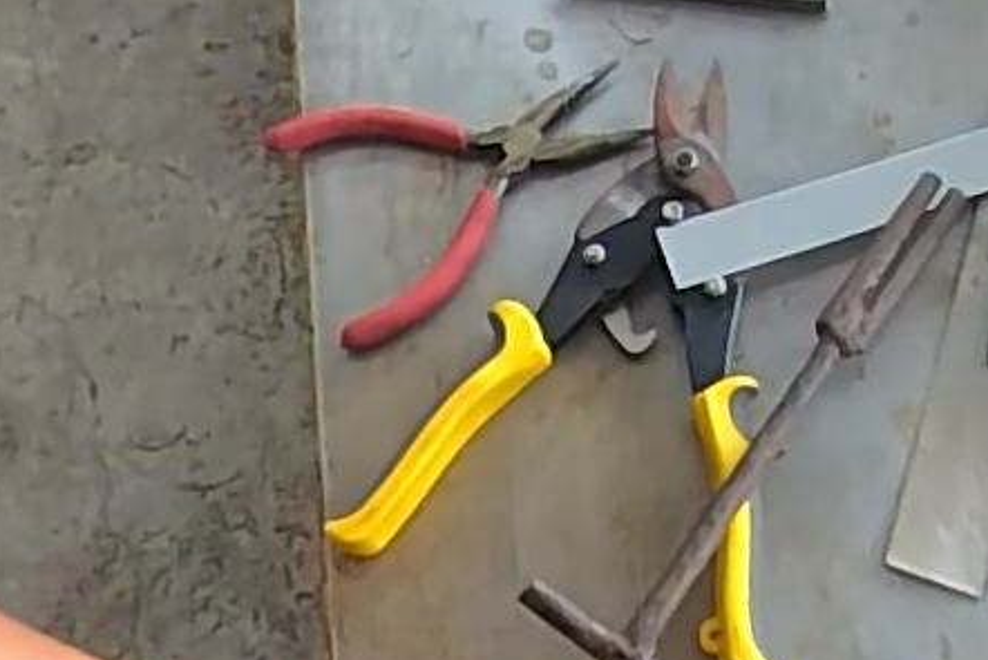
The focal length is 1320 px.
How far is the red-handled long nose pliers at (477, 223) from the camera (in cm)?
53.5
